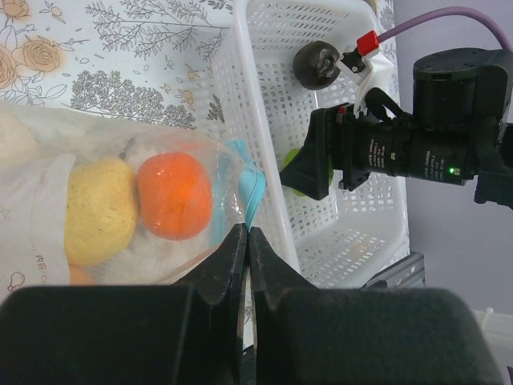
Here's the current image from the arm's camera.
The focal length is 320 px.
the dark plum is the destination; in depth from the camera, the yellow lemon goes farther
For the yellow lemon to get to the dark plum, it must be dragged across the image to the right.
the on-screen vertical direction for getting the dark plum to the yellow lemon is down
